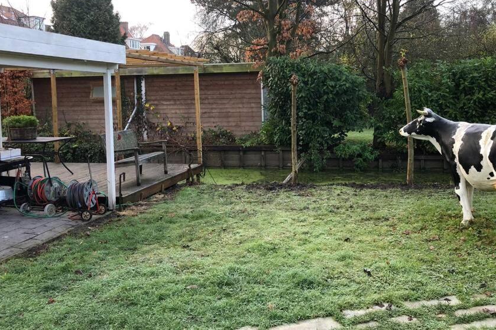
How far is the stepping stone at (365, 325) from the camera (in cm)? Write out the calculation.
Edge pixels: (352, 328), (378, 323)
Actual size ≈ 17.5 cm
Apparent size = √((378 - 352)² + (328 - 323)²) = 26 px
Focal length ≈ 420 px
Depth = focal length · actual size / apparent size = 420 · 17.5 / 26 = 282.7 cm
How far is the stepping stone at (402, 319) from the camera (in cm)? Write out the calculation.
Edge pixels: (390, 319), (417, 319)
Actual size ≈ 17.5 cm
Apparent size = 417 - 390 = 27 px
Depth = focal length · actual size / apparent size = 420 · 17.5 / 27 = 272.2 cm
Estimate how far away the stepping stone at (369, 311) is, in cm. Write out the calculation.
Edge pixels: (343, 315), (391, 306)
Actual size ≈ 33.6 cm
Apparent size = √((391 - 343)² + (315 - 306)²) = 49 px
Depth = focal length · actual size / apparent size = 420 · 33.6 / 49 = 288.0 cm
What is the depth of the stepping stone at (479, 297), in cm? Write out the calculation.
Edge pixels: (469, 297), (490, 296)
Actual size ≈ 15.1 cm
Apparent size = √((490 - 469)² + (297 - 296)²) = 21 px
Depth = focal length · actual size / apparent size = 420 · 15.1 / 21 = 302.0 cm
